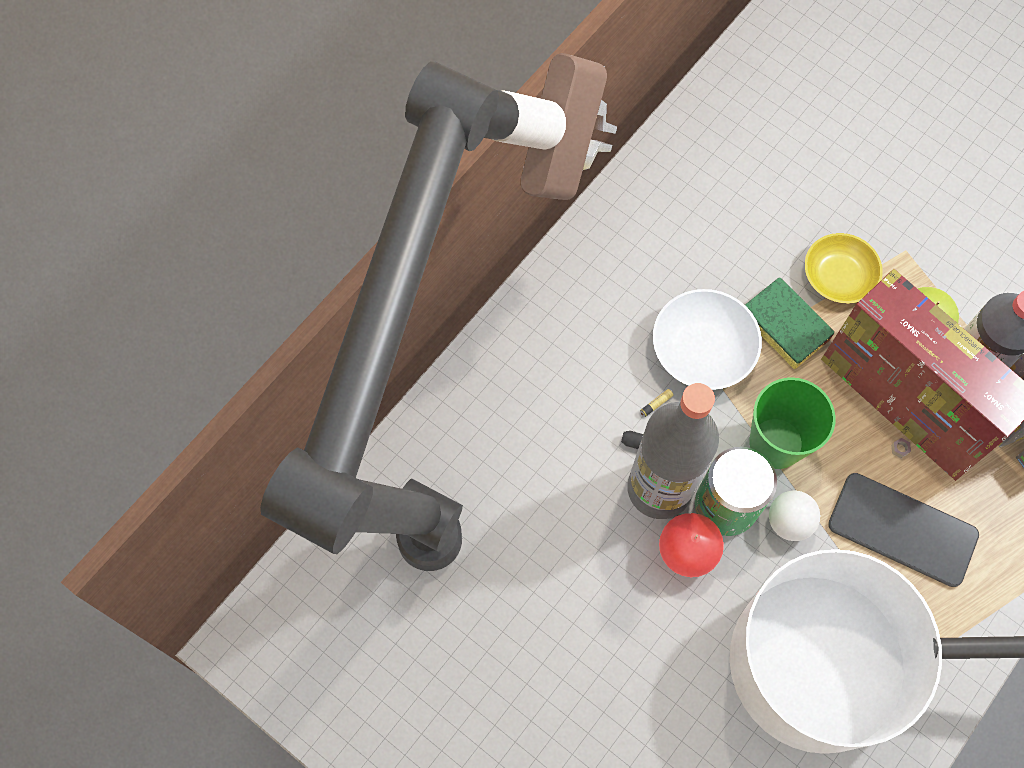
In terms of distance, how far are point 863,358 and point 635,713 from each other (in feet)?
1.558

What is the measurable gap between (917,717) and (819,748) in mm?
107

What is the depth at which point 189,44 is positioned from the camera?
2.627 m

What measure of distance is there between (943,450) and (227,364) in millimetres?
1382

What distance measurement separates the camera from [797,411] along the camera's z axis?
1.474 meters

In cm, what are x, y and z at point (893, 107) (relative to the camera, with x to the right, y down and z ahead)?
(49.8, -36.1, 166.4)

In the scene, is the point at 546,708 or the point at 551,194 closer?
the point at 551,194

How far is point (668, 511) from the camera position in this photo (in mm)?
1432

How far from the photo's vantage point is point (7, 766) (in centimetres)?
211.8

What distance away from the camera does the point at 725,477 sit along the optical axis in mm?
1367

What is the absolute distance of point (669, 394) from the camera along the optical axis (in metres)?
1.507

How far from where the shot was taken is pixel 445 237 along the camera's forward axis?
1.441 metres

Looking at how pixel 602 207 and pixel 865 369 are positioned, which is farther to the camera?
pixel 602 207

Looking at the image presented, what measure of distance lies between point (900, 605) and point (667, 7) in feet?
2.553

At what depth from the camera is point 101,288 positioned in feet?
7.970

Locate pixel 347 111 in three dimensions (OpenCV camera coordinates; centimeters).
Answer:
(-33.2, -55.0, 257.5)

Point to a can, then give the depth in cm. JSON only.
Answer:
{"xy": [736, 489], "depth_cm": 136.3}

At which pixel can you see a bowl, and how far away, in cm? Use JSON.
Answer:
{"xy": [707, 339], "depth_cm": 153.9}

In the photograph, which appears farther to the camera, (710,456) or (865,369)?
(865,369)
